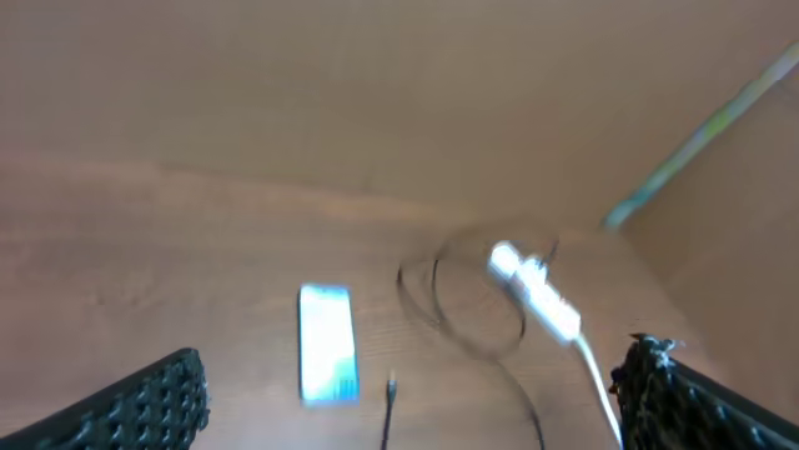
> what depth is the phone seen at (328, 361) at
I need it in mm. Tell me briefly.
The camera is separated from the phone seen at (328, 361) by 528 millimetres.
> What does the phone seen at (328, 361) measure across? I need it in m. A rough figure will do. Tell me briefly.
The width of the phone seen at (328, 361) is 0.07 metres.
